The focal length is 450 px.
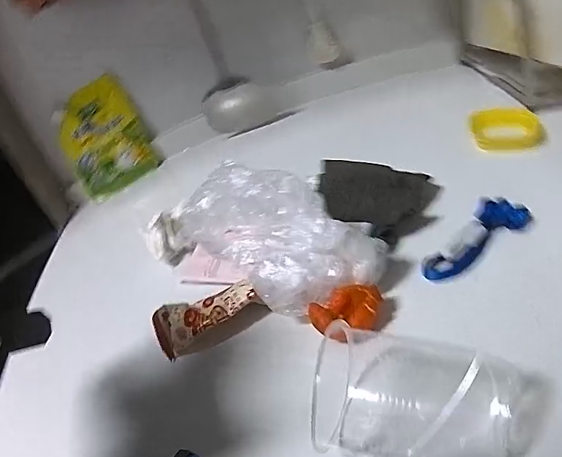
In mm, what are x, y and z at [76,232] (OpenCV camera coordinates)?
(-321, -11, 647)

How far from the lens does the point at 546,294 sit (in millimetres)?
250

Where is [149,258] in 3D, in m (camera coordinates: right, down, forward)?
(-0.145, 0.027, 0.475)

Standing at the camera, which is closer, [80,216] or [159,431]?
[159,431]

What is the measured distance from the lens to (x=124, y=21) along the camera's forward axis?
58.2 centimetres

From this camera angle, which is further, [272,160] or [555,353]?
[272,160]

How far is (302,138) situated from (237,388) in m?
0.358

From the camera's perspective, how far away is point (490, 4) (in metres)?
0.461

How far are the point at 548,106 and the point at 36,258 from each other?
0.755 m

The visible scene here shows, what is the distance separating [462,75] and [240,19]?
0.324 meters

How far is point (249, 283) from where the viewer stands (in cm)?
32.3

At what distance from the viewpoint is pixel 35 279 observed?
59.5cm

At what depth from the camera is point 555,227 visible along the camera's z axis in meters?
0.294

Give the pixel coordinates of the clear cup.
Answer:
(420,402)

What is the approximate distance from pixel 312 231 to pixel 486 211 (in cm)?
13.4

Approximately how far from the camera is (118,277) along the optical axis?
0.475 metres

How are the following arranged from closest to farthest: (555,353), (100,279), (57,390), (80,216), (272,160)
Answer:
(555,353), (57,390), (100,279), (272,160), (80,216)

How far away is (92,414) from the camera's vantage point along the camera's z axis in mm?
328
